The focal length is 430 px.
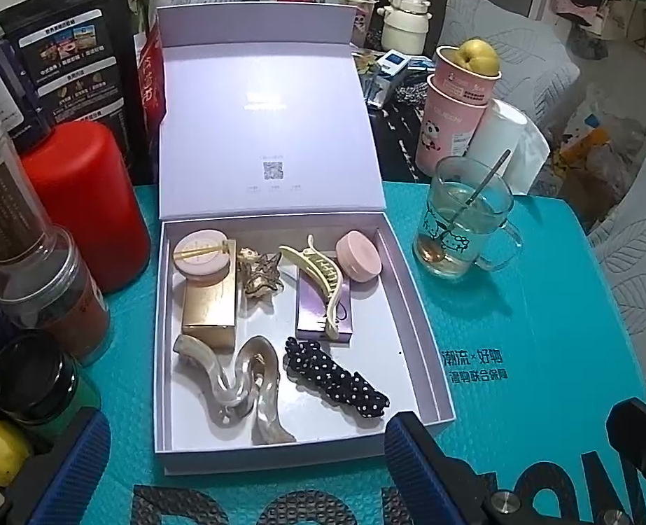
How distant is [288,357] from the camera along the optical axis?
0.368 meters

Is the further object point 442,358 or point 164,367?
point 442,358

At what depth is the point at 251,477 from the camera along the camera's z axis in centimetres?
29.8

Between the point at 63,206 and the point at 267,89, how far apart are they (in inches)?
9.75

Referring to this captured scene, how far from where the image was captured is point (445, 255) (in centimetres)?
43.5

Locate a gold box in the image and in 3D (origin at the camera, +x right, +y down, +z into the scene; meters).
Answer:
(208, 307), at (-0.094, 0.037, 0.346)

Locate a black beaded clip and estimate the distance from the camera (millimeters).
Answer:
(336, 379), 340 millimeters

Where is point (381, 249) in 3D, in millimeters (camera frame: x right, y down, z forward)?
(60, -13, 436)

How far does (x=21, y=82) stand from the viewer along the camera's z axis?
263 millimetres

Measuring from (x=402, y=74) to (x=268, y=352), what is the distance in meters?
0.591

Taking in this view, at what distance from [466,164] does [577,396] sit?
273mm

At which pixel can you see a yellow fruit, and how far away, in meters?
[479,57], 0.446 meters

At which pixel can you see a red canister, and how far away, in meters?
(88, 202), 0.308 meters

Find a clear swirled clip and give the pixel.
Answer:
(239, 386)

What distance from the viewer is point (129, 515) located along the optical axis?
258mm

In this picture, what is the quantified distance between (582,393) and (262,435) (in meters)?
0.344

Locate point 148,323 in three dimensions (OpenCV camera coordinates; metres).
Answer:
(-0.161, 0.055, 0.371)

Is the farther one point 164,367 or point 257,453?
point 164,367

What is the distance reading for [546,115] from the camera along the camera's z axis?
2.040 ft

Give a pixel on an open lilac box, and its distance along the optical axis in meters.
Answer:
(420, 328), 0.360 meters

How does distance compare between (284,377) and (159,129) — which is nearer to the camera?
(284,377)

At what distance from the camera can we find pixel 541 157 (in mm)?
501

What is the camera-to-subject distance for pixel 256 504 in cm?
28.4
